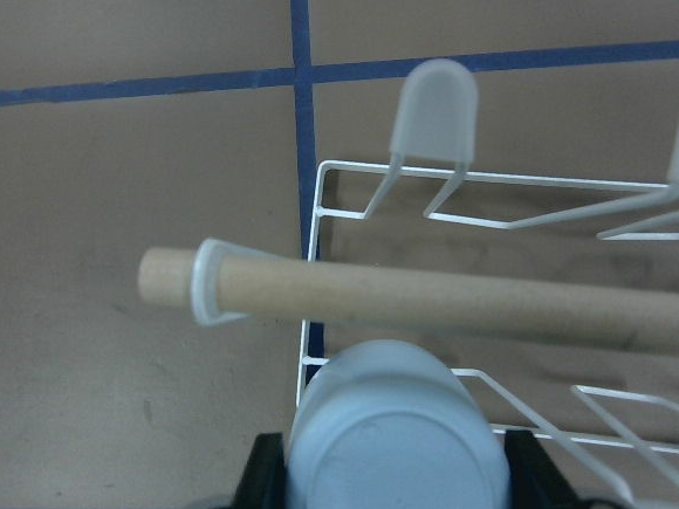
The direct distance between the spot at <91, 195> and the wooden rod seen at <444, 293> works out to 0.256 meters.
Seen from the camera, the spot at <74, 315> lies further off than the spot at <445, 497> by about 0.180 meters.
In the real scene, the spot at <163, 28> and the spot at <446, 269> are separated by 0.210 meters, point to point.
